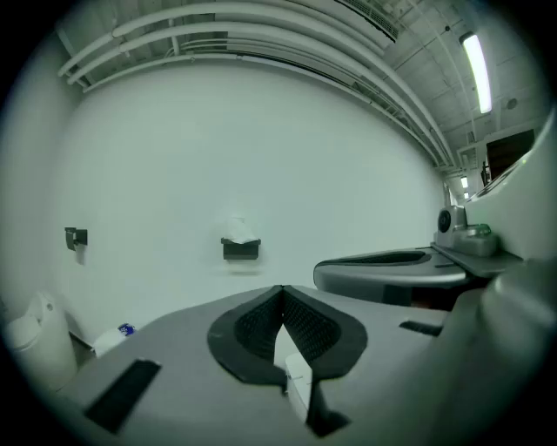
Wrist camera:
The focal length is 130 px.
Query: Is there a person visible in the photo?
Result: No, there is not.
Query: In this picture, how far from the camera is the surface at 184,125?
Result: ~22.0 in
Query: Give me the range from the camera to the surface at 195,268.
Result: ~21.9 in
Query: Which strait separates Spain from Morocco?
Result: The Strait of Gibraltar separates Spain from Morocco.
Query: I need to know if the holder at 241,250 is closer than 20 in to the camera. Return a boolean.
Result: false
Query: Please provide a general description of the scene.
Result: The photo shows an indoor room with a large, pale wall and exposed pipes running beneath the ceiling. Two dark fixtures are mounted on the wall, and a rounded white object stands at the lower left. Dark gripper jaws occupy the lower centre of the view, with grey surfaces around them and to the right.
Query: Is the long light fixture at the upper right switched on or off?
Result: The long light fixture is switched on.
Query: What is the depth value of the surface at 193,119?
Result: ~22.6 in
